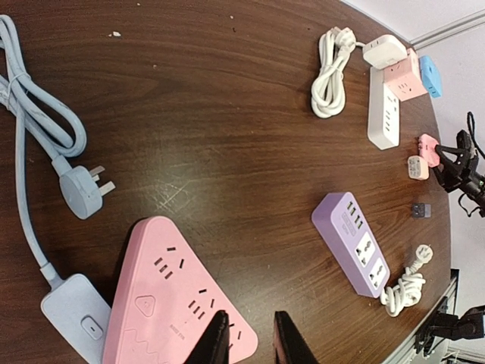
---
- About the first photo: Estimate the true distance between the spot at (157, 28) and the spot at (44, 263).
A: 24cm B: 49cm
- A
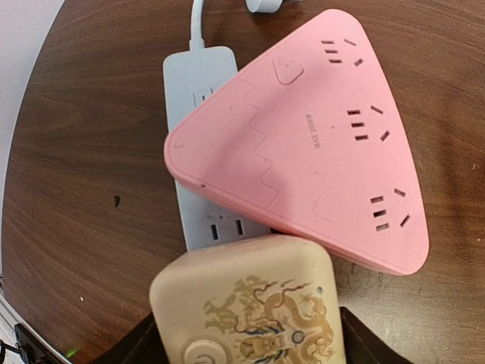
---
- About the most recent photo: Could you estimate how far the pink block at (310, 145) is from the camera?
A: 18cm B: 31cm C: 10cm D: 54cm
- C
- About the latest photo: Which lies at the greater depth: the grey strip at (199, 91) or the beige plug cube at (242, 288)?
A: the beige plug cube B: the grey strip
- B
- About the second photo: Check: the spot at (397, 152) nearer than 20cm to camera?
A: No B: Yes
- B
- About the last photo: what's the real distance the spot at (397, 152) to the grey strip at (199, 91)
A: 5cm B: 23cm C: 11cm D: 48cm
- C
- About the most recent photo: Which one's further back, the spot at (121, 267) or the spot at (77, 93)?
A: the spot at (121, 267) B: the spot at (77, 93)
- B
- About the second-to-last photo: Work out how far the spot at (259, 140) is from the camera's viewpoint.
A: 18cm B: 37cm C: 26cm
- C
